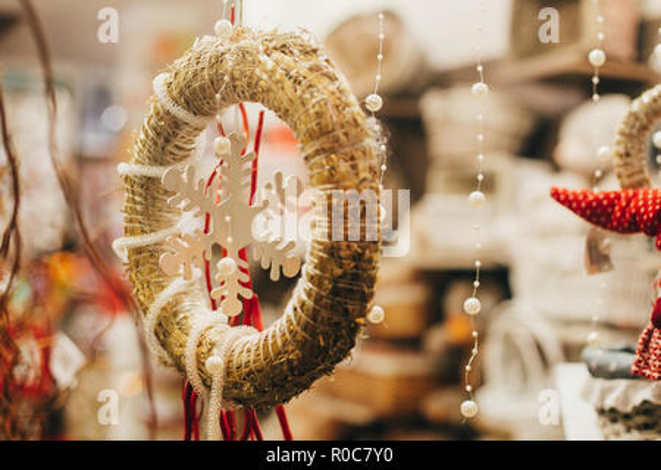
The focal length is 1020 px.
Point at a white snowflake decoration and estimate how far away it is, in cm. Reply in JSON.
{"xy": [229, 225], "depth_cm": 66.0}
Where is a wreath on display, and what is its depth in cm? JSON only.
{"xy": [235, 212], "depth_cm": 65.8}
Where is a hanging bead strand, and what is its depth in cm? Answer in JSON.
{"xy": [373, 109], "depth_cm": 66.7}
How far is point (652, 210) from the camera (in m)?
0.664
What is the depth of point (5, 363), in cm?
85.6
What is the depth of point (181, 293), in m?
0.694
